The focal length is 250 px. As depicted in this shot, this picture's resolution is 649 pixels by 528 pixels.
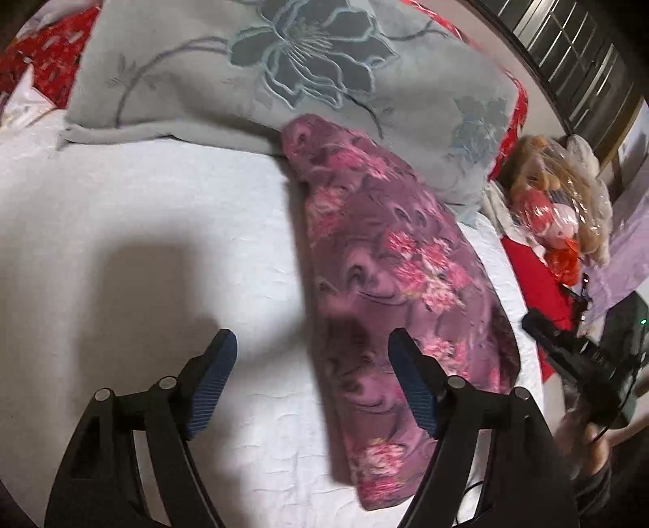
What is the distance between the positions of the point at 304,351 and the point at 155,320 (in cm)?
9.7

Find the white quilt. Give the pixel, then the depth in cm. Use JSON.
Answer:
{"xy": [142, 203], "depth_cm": 16.6}

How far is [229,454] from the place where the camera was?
0.343ft

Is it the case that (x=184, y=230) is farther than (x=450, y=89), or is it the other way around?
(x=450, y=89)

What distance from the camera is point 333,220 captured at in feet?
0.583

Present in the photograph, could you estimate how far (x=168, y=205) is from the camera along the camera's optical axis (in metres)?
0.174

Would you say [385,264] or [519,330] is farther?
[519,330]

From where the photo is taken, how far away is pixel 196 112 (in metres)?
0.204

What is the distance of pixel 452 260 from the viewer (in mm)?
187

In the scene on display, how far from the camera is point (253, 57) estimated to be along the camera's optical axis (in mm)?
177

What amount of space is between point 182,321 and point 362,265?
117 mm

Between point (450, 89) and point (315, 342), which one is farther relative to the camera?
point (450, 89)

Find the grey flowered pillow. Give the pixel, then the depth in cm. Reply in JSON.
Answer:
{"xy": [284, 81], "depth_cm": 20.1}

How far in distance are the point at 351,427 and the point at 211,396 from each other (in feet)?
0.283

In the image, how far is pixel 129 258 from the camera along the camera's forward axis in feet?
0.450

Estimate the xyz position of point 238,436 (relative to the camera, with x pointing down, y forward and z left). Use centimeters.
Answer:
(9.6, 11.3, 4.3)

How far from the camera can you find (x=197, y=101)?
0.191 metres

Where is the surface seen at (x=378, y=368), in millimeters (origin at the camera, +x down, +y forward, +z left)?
(57, 129, -35)

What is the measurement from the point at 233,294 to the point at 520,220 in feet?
2.581
